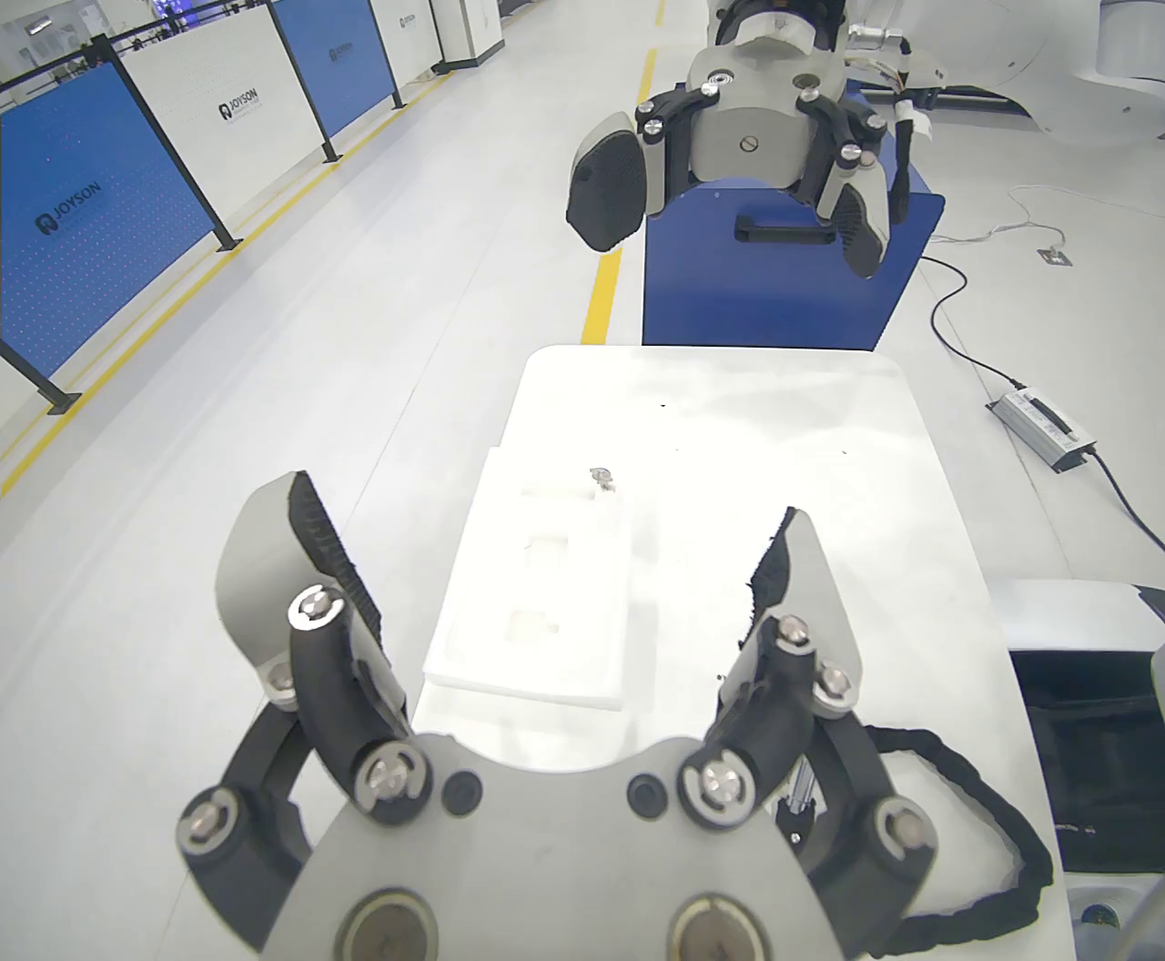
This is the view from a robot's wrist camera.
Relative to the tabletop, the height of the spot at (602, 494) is 3 centimeters.
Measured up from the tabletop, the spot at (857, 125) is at 41 centimeters.
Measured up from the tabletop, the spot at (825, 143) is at 40 centimeters.
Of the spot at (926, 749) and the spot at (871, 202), the spot at (871, 202) is higher.
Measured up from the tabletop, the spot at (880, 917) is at 39 centimeters.
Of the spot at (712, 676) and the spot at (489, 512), the spot at (489, 512) is higher.
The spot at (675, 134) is 41 centimeters above the tabletop.
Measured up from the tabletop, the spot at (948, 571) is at 0 centimeters.
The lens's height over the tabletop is 48 centimeters.
